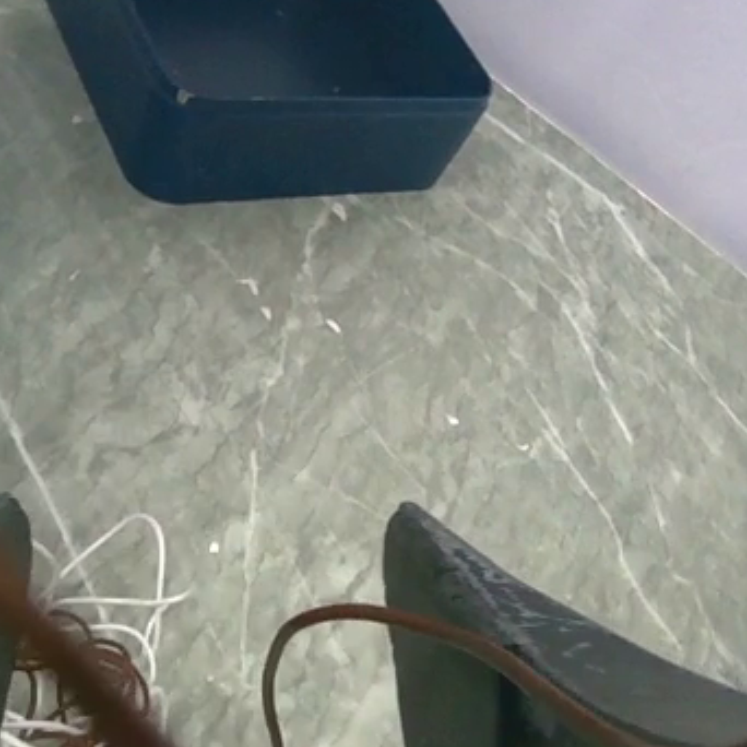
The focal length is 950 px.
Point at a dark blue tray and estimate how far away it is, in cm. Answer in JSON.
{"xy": [317, 31], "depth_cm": 54.4}
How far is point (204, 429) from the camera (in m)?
0.369
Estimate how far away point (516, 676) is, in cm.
8.1
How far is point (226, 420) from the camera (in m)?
0.375
